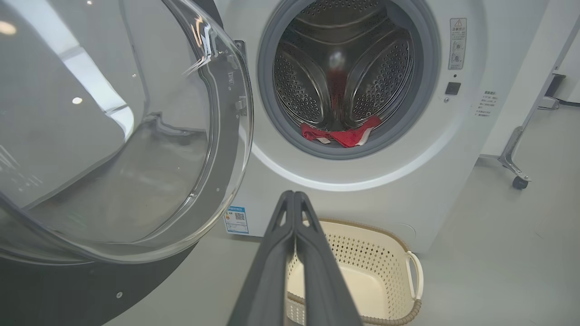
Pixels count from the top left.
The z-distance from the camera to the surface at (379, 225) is 22.0 in.
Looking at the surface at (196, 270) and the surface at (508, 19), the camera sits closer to the surface at (508, 19).
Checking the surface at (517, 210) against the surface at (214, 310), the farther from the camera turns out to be the surface at (517, 210).
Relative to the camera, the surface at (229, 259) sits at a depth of 24.0 in.
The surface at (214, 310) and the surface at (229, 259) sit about 5.4 in from each other.
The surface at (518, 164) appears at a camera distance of 44.2 in.
